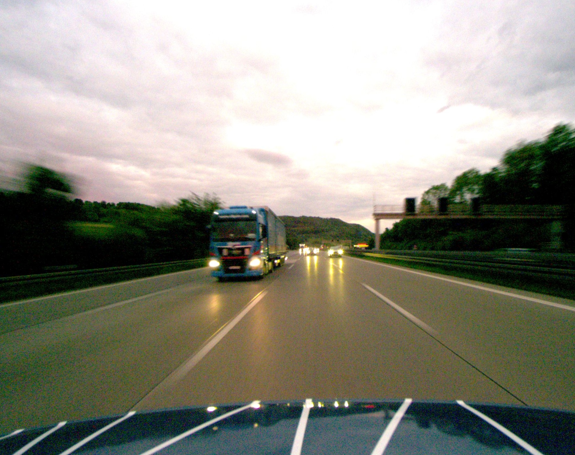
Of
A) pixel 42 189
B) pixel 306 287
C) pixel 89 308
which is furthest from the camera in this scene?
pixel 42 189

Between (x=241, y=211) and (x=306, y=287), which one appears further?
(x=241, y=211)

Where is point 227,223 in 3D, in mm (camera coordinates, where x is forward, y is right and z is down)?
(14746, -2873, -158)

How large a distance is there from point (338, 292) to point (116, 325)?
6.84 m

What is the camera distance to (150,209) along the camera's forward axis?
2970cm

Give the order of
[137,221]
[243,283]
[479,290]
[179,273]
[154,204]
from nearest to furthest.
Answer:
[479,290]
[243,283]
[179,273]
[137,221]
[154,204]

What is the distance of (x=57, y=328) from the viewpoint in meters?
6.95

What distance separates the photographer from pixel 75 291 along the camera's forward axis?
13.0 meters

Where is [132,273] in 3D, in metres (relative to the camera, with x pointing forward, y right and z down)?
(18.02, -9.09, 2.77)

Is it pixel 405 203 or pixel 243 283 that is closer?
pixel 243 283

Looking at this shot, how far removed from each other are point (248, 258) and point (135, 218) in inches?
730

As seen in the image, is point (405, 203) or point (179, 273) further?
point (405, 203)

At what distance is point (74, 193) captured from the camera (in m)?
18.6

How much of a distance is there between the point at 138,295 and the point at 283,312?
6.82m

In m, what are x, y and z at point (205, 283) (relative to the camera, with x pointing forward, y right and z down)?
(14.77, -4.02, 2.82)

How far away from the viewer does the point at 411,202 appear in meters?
36.8

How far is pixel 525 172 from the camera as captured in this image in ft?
174

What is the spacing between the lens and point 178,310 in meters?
8.29

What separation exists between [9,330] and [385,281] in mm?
12135

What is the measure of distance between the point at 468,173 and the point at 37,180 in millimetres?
81570

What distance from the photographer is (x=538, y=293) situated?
8349 mm

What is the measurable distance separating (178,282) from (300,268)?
9.68m

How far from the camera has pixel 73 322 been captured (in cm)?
740
